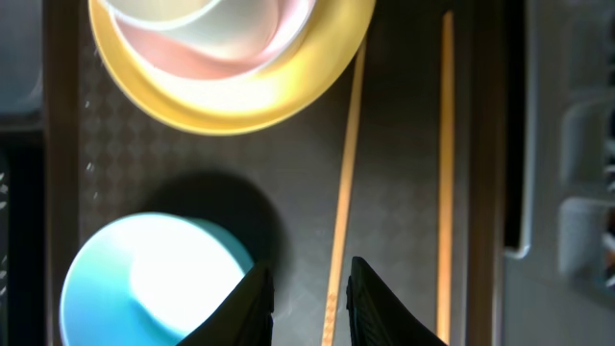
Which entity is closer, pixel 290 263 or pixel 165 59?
pixel 165 59

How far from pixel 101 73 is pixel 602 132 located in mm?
294

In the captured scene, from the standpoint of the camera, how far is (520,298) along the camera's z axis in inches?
6.59

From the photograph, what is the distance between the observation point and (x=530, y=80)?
15.8 centimetres

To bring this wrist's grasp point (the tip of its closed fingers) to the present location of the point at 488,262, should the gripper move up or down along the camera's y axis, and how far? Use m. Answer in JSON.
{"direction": "down", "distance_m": 0.020}

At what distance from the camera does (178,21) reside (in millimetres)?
122

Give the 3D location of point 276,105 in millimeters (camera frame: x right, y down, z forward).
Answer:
(-18, -43, 203)

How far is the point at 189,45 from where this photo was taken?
153mm

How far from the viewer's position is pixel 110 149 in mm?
226

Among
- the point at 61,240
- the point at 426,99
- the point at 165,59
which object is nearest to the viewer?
the point at 165,59

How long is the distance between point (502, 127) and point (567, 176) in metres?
0.05

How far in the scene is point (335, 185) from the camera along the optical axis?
204 mm

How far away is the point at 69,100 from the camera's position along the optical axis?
0.23 meters

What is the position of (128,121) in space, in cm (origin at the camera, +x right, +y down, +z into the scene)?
(-12.7, -3.6, 22.4)

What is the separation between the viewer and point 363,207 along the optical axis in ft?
0.66

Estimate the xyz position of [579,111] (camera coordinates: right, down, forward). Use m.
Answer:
(0.119, -0.026, 0.133)

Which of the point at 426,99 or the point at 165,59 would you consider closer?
the point at 165,59

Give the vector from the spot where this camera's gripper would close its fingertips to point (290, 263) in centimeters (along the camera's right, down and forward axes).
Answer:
(-0.9, 2.7, 11.5)

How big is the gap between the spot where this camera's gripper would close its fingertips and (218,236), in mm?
102

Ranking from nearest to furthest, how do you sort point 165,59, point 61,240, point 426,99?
point 165,59, point 426,99, point 61,240

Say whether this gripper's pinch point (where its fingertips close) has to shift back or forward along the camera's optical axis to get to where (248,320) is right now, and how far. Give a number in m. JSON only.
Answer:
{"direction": "back", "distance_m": 0.025}

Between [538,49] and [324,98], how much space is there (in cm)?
11.7

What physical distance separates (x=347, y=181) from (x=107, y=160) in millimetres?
174

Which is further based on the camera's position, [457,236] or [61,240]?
[61,240]

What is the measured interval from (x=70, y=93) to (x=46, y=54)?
0.095ft

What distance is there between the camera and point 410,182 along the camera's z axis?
0.650ft

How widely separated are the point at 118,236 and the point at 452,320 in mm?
213
